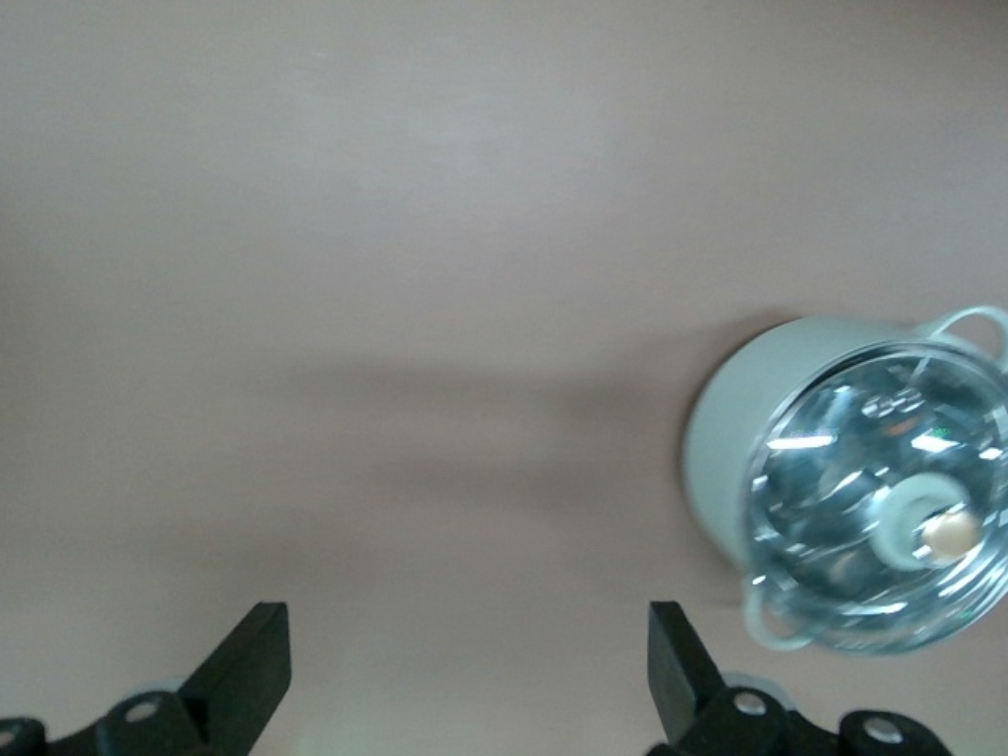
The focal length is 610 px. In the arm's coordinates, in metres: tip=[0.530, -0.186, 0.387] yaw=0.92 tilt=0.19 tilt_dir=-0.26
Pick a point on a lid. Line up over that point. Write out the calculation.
Lid: at (876, 511)
Spot straight below the gripper: (463, 343)
Error right in the image ≈ 0.290 m
Error up in the image ≈ -0.103 m
Image right, in the arm's axes = (cos(yaw), sin(yaw)) = (cos(0.92), sin(0.92)) = (0.606, 0.796)
Image up, in the arm's axes = (-sin(yaw), cos(yaw)) = (-0.796, 0.606)
Move = error right × image right + error up × image up = 0.290 × (0.606, 0.796) + (-0.103) × (-0.796, 0.606) = (0.258, 0.168) m
Target = tip + move = (0.530, -0.186) + (0.258, 0.168) = (0.788, -0.018) m
Length of the move = √(0.258² + 0.168²) = 0.308 m
Lined up to begin with (within 0.02 m)? 0.308 ≥ 0.02, so no
